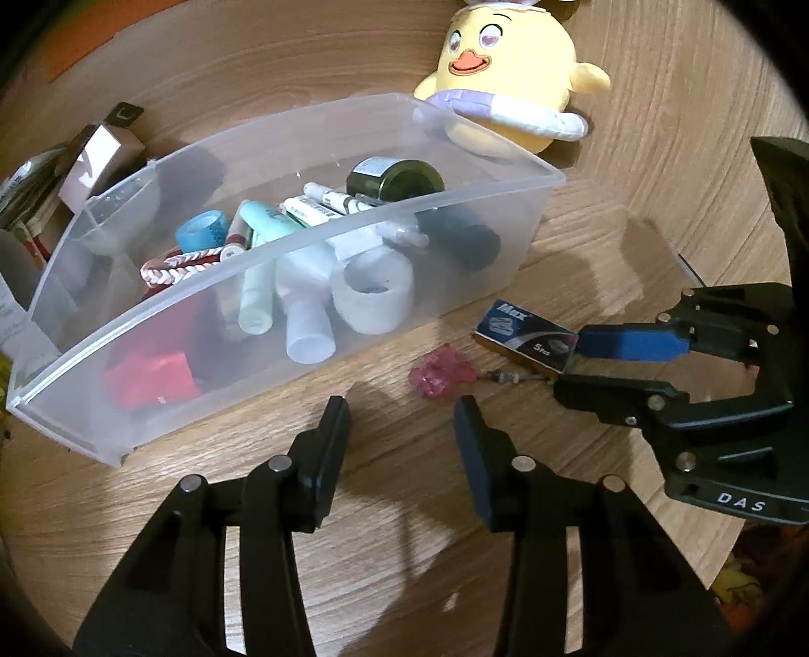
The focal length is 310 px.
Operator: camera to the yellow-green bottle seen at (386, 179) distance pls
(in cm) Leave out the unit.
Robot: 14.1
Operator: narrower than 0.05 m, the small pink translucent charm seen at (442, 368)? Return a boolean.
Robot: True
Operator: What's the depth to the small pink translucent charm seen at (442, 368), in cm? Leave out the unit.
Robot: 13.9
